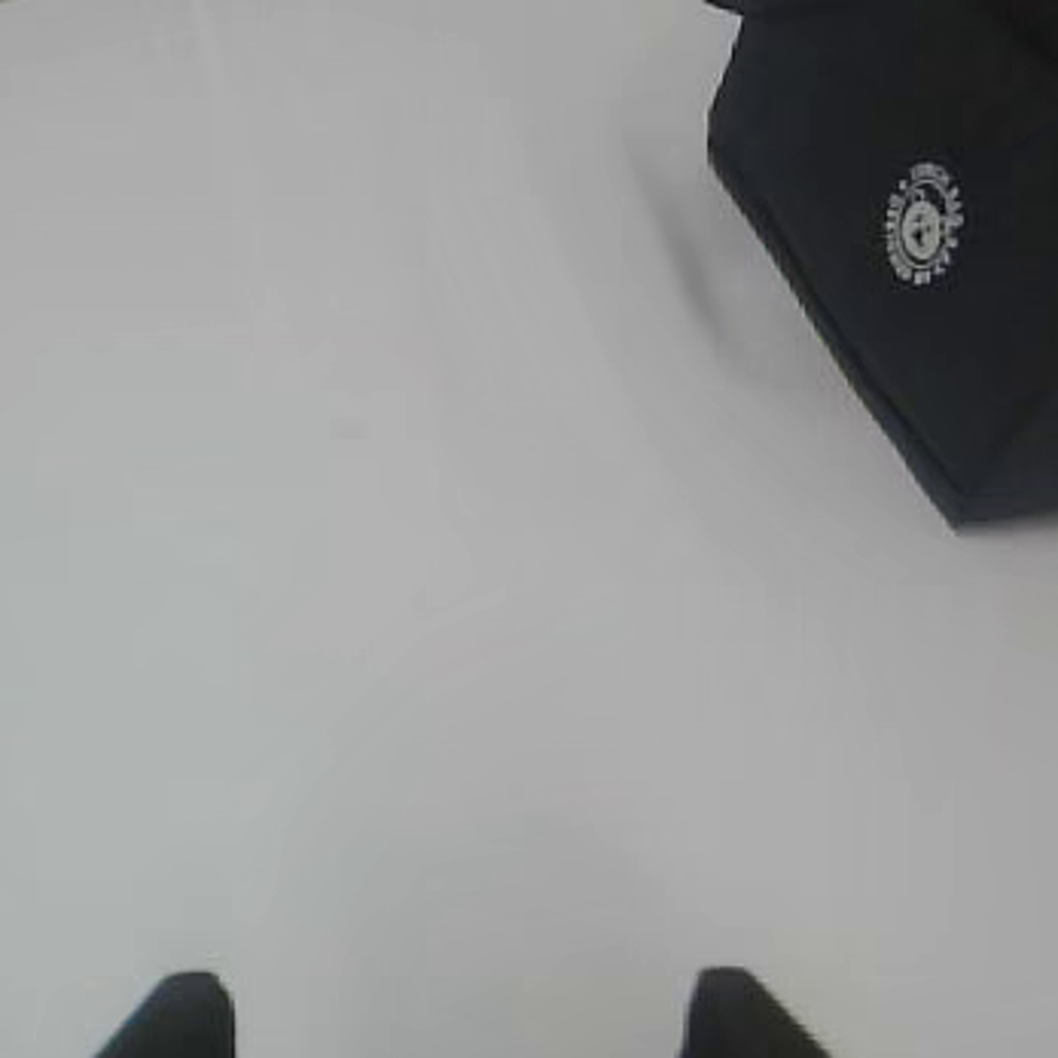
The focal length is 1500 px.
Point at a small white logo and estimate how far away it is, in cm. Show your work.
Position in the image: (925, 211)
Edge pixels: (906, 282), (941, 166)
Apparent size = √((941 - 906)² + (282 - 166)²) = 121 px
Physical size ≈ 3.4 cm
Distance = focal length × physical size / apparent size = 1500 × 3.4 / 121 = 42.1 cm
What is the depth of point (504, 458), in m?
0.480
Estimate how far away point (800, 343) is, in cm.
50.5
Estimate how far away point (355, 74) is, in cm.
61.0
